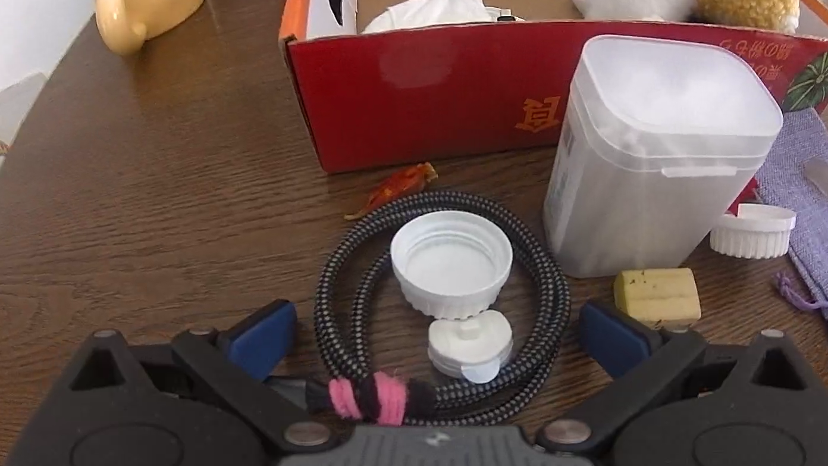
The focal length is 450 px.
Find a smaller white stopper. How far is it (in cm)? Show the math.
Position in the image: (470, 340)
Edges: (429, 357), (513, 341)
Span in the image = sqrt((513 - 429)^2 + (357 - 341)^2) = 86 px
True span ≈ 2.7 cm
Depth = focal length * true span / span in the image = 450 * 2.7 / 86 = 14.1 cm
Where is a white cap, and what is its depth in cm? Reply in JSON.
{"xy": [451, 259], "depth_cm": 14.7}
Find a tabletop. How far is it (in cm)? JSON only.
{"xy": [145, 184], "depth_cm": 19.8}
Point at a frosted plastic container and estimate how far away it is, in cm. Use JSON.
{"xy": [656, 160], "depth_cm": 10.5}
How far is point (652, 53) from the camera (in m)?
0.118
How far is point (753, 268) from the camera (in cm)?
16.3
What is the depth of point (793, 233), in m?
0.166
